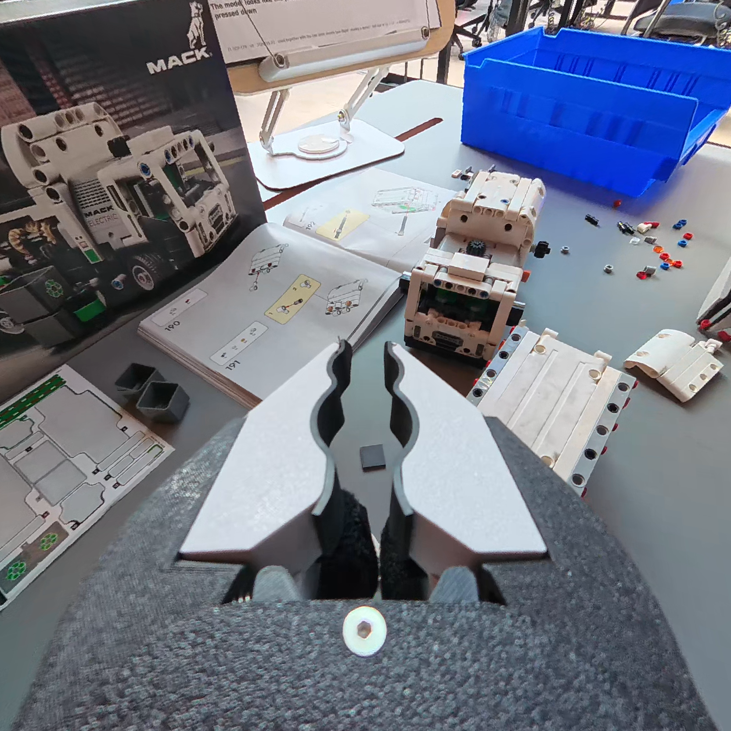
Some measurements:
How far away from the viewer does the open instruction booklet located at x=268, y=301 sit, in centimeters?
33.7 cm.
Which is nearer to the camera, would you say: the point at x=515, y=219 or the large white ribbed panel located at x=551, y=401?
The large white ribbed panel located at x=551, y=401.
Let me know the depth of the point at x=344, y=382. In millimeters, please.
132 mm.
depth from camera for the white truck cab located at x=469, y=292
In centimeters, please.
24.2 cm.
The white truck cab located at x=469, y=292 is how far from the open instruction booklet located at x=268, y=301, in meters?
0.188 m.
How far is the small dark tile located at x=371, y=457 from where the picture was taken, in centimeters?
23.9 cm.
